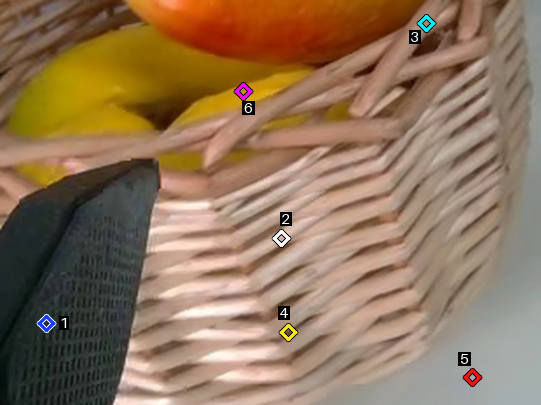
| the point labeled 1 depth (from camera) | 71 millimetres |
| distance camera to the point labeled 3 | 150 millimetres |
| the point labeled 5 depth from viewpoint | 205 millimetres |
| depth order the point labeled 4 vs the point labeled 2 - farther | the point labeled 4 |
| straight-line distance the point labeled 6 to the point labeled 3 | 76 millimetres |
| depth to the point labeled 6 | 212 millimetres |
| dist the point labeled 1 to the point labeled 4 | 119 millimetres |
